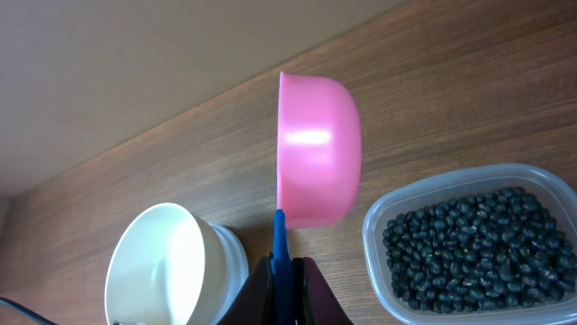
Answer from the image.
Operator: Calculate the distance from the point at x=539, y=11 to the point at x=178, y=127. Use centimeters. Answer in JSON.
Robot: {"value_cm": 57.7}
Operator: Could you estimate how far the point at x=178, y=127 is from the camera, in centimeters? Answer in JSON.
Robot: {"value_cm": 59.4}
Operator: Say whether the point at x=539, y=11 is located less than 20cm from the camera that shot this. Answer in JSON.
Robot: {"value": false}
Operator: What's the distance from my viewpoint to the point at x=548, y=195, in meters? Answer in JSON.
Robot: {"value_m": 0.232}
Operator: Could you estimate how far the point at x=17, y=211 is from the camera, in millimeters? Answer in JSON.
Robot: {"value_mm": 831}
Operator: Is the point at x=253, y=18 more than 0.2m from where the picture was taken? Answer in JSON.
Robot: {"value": true}
